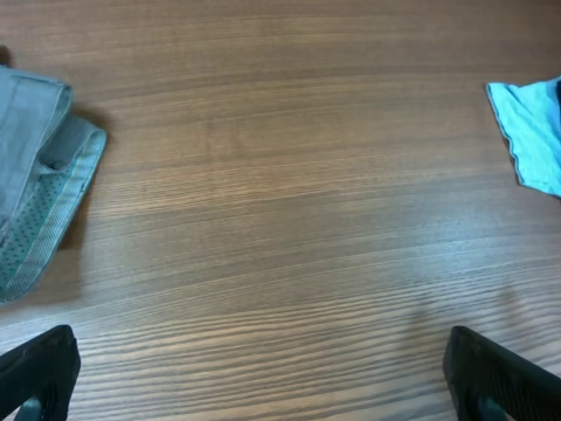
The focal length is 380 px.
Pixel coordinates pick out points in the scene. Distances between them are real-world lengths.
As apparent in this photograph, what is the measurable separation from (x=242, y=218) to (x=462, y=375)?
0.35 metres

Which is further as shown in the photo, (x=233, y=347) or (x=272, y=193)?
(x=272, y=193)

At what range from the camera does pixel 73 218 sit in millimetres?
390

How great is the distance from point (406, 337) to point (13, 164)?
1.426 ft

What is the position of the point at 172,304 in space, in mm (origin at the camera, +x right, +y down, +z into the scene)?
(-113, 98, 391)

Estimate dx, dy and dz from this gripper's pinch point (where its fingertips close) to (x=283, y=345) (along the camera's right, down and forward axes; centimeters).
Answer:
(0.8, 11.0, 31.0)

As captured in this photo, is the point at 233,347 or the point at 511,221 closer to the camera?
the point at 233,347

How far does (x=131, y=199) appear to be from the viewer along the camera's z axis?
1.339 ft

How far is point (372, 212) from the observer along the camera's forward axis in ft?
1.52

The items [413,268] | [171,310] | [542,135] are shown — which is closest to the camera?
[171,310]

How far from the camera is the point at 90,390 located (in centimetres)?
35.8

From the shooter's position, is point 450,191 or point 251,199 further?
point 450,191

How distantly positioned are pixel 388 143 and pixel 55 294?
419 millimetres

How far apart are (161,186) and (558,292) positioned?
19.89 inches

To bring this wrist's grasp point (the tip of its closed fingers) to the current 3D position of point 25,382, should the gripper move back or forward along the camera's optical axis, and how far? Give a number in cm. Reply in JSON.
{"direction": "back", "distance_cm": 2.2}

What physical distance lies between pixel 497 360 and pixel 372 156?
1.381 feet

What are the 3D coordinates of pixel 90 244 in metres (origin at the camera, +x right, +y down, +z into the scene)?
(-0.200, 0.036, 0.388)

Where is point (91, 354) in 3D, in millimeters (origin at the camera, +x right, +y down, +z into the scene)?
(-187, 143, 365)

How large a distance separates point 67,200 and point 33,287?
0.304 feet

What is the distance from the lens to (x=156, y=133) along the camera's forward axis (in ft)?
1.41

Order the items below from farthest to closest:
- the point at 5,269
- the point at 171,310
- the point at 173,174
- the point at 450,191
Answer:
the point at 450,191
the point at 173,174
the point at 171,310
the point at 5,269

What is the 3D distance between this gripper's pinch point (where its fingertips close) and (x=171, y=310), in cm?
32.2

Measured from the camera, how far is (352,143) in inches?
18.84

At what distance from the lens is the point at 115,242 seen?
39.4cm

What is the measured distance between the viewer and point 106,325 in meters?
0.37

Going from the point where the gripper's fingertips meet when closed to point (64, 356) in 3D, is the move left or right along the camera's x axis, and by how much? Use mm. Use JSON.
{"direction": "left", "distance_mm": 46}

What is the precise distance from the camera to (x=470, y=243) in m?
0.48
